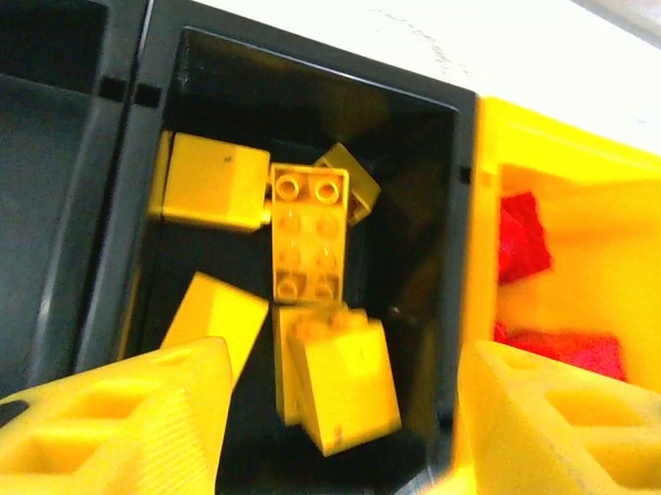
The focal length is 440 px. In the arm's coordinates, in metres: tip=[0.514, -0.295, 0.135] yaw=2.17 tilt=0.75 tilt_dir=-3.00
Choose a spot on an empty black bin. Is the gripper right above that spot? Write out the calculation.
Empty black bin: at (44, 163)
Where the gripper would land: (264, 328)
Gap right in the image ~ -0.090 m
Gap up in the image ~ 0.068 m
Image right, in the arm's axes = (cos(yaw), sin(yaw)) = (cos(2.17), sin(2.17)) = (-0.564, 0.826)
Image up, in the arm's axes = (-sin(yaw), cos(yaw)) = (-0.826, -0.564)
Move = gap right * image right + gap up * image up = -0.090 * (-0.564, 0.826) + 0.068 * (-0.826, -0.564) = (-0.005, -0.113) m
New position = tip + move = (0.514, -0.295) + (-0.005, -0.113) = (0.509, -0.408) m
Distance to move = sqrt((-0.005)**2 + (-0.113)**2) = 0.113 m
Lined up (within 0.02 m)? 0.113 >= 0.02, so no
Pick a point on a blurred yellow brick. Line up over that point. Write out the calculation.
Blurred yellow brick: at (343, 384)
Where the gripper would land: (264, 328)
Gap right in the image ~ 0.024 m
Gap up in the image ~ -0.019 m
Image right, in the arm's axes = (cos(yaw), sin(yaw)) = (cos(2.17), sin(2.17)) = (-0.564, 0.826)
Image up, in the arm's axes = (-sin(yaw), cos(yaw)) = (-0.826, -0.564)
Move = gap right * image right + gap up * image up = 0.024 * (-0.564, 0.826) + (-0.019) * (-0.826, -0.564) = (0.002, 0.031) m
New position = tip + move = (0.514, -0.295) + (0.002, 0.031) = (0.516, -0.264) m
Distance to move = sqrt(0.002**2 + 0.031**2) = 0.031 m
Lined up to begin with (within 0.02 m)? 0.031 >= 0.02, so no
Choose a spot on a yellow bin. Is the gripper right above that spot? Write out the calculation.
Yellow bin: at (609, 241)
Where the gripper would land: (264, 328)
Gap right in the image ~ 0.175 m
Gap up in the image ~ 0.042 m
Image right, in the arm's axes = (cos(yaw), sin(yaw)) = (cos(2.17), sin(2.17)) = (-0.564, 0.826)
Image up, in the arm's axes = (-sin(yaw), cos(yaw)) = (-0.826, -0.564)
Move = gap right * image right + gap up * image up = 0.175 * (-0.564, 0.826) + 0.042 * (-0.826, -0.564) = (-0.133, 0.121) m
New position = tip + move = (0.514, -0.295) + (-0.133, 0.121) = (0.381, -0.174) m
Distance to move = sqrt((-0.133)**2 + 0.121**2) = 0.180 m
Lined up (within 0.02 m)? 0.180 >= 0.02, so no
